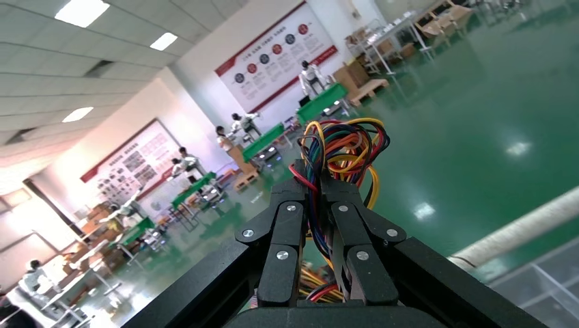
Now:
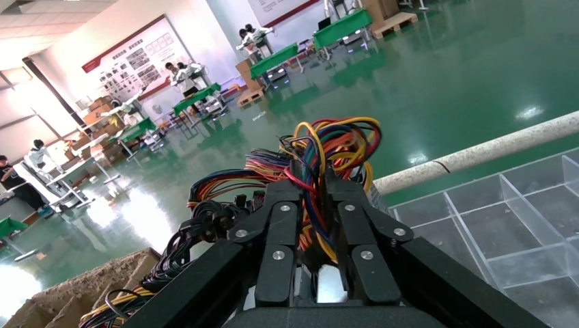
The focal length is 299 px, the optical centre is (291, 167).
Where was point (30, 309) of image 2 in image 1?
out of view
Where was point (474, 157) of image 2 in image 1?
[497, 247]
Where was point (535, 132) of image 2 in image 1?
[555, 212]
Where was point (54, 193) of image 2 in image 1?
[50, 317]
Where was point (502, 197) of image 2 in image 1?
[544, 288]
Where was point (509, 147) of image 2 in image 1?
[532, 232]
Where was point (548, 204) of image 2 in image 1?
out of view
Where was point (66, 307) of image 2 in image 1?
out of view
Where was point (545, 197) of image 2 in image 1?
out of view
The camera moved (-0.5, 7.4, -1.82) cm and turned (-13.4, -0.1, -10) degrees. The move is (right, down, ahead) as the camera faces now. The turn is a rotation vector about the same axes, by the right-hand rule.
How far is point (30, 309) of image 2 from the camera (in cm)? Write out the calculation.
In image 1: out of view, so can't triangulate
Estimated depth ≈ 45.5 cm
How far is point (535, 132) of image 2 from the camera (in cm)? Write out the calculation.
In image 1: (555, 212)
Lens distortion: small
With the camera's turn undone = (555, 212) rotated by (13.4, 0.1, 10) degrees = (544, 186)
Parallax in y = 186 - 132 = 54 px
Pixels from centre = 186 - 167 = 19 px
Depth = (focal length * move down - pixels from centre * move ahead) / parallax = (299 * 7.4 - 19 * (-1.82)) / 54 = (2212.6 - (-34.58)) / 54 = 2247.18 / 54 = 41.6 cm
